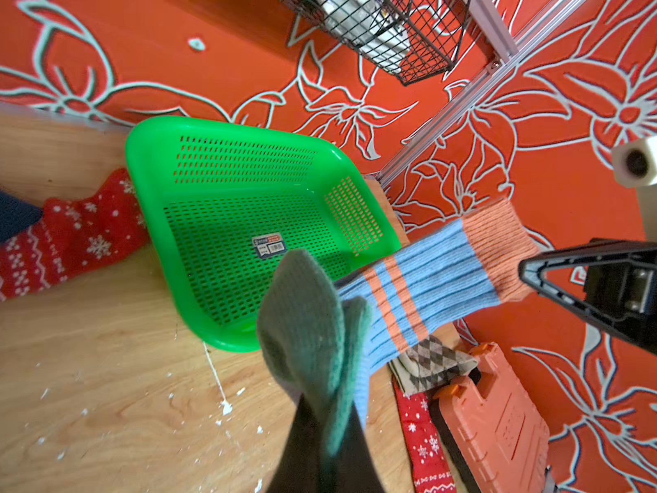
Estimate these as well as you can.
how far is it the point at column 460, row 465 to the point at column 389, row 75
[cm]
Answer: Estimated: 63.9 cm.
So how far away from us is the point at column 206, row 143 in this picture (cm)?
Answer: That's 35.1 cm.
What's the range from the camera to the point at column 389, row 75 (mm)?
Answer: The camera is 532 mm from the point at column 389, row 75.
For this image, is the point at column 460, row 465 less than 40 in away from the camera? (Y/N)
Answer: Y
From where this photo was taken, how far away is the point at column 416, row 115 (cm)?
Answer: The point at column 416, row 115 sits about 67.7 cm away.
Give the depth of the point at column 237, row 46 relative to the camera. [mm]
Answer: Roughly 375 mm.
